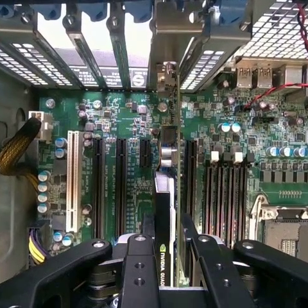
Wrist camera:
Need depth of the thin gpu located at [164, 205] from the camera. In centimetres, please.
Answer:
13
does the point at [41, 203] exceed 10 centimeters in distance from the camera
Yes or no?
Answer:
Yes.
Hey, which is nearer the camera, the green motherboard located at [262, 128] or the point at [101, 49]?
Answer:
point at [101, 49]
What's the 3D distance the point at [107, 252] to the green motherboard located at [262, 128]? In centimetres, please.
Answer:
19
Find the real distance, not the image one, between the point at [101, 49] and the point at [259, 162]. In centimetres, please.
Answer:
17
In this picture, how far from the camera is the point at [237, 203]? In centimetres, please.
Answer:
23
Distance of the point at [242, 32] from the lens? In centimetres, please.
Answer:
12
Depth of the point at [107, 252] from the viewer? In centimetres, please.
Answer:
10
